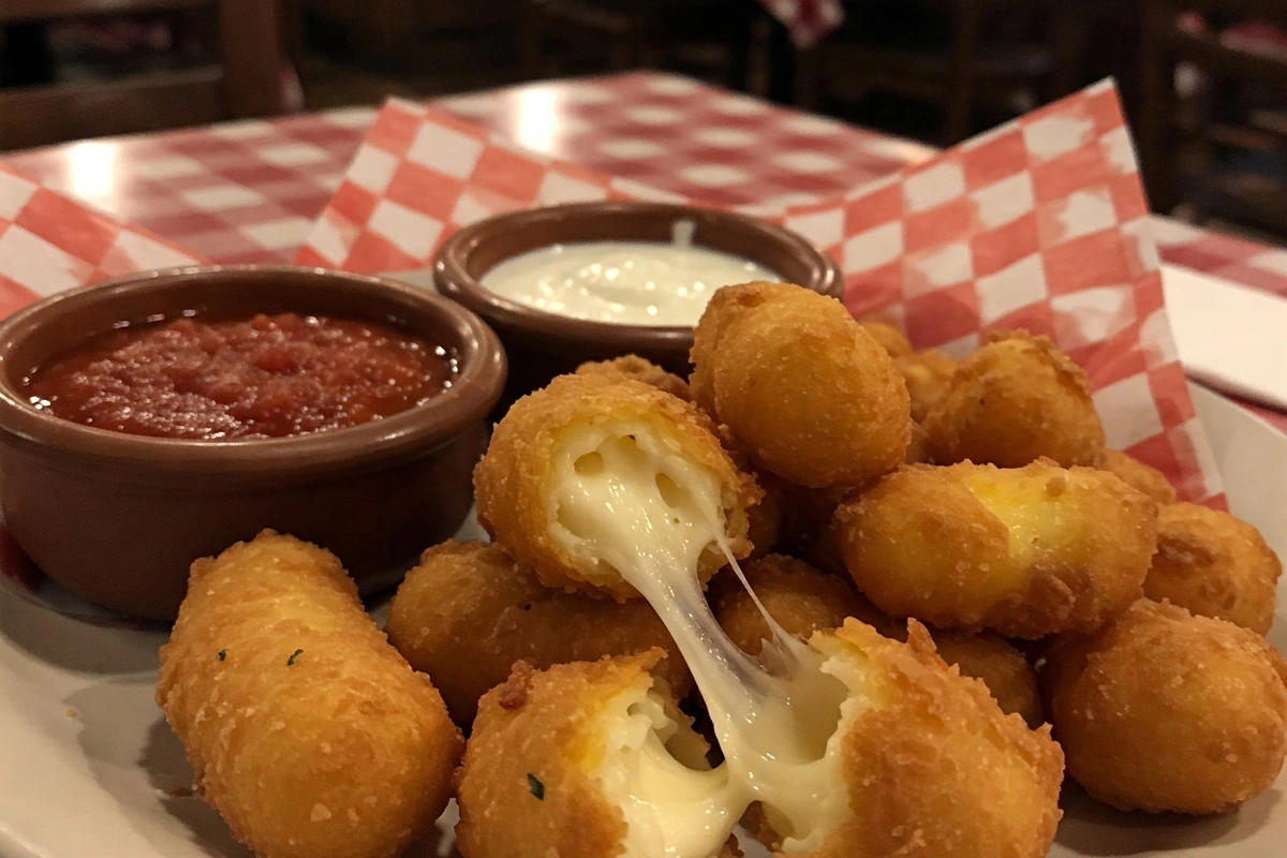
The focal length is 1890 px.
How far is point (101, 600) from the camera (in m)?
0.29
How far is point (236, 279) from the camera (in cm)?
33.4
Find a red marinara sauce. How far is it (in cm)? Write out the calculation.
Position in the image: (242, 379)
Endpoints: (26, 386), (455, 367)
Size in the image = √((455 - 26)² + (386 - 367)²) = 429 px
True size ≈ 7.1 cm
Distance = focal length · true size / size in the image = 1890 · 7.1 / 429 = 31.3 cm
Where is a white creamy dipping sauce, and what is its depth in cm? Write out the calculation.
Position in the image: (624, 278)
Endpoints: (483, 283), (779, 278)
Size in the image = √((779 - 483)² + (283 - 278)²) = 296 px
True size ≈ 5.8 cm
Distance = focal length · true size / size in the image = 1890 · 5.8 / 296 = 37.0 cm
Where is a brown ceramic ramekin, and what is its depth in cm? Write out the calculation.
Position in the image: (607, 221)
Endpoints: (442, 291), (828, 256)
Size in the image = √((828 - 442)² + (291 - 256)²) = 388 px
True size ≈ 7.5 cm
Distance = focal length · true size / size in the image = 1890 · 7.5 / 388 = 36.5 cm
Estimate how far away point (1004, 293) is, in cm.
36.4
